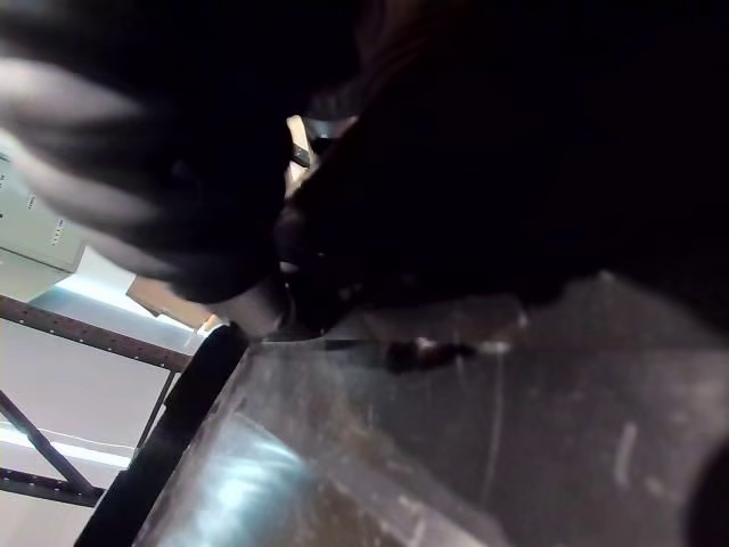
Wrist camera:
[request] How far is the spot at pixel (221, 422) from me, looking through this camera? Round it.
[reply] 5 inches
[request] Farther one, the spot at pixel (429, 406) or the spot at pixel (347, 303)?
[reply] the spot at pixel (347, 303)
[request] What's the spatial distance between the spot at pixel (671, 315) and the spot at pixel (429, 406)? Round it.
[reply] 2 inches
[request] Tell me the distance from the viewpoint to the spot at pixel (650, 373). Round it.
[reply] 2 inches
